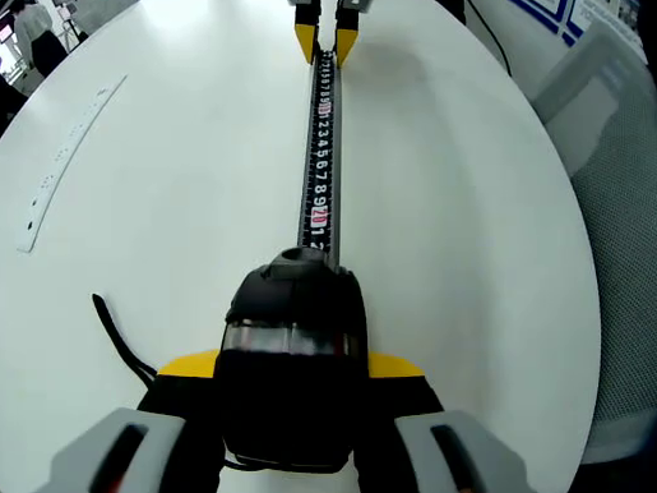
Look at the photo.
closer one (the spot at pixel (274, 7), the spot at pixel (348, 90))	spot at pixel (348, 90)
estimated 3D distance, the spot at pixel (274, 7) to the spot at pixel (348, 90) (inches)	13
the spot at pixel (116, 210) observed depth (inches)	7
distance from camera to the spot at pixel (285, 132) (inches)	8
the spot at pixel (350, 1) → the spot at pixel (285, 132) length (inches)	6
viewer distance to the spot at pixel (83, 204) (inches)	7
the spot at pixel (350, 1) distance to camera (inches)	7
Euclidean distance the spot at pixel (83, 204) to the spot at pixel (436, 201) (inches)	12
